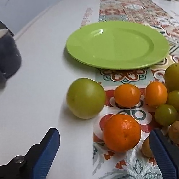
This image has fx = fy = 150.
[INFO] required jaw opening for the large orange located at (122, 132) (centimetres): 4.0
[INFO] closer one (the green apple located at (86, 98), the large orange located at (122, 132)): large orange
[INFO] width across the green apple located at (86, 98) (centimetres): 4.7
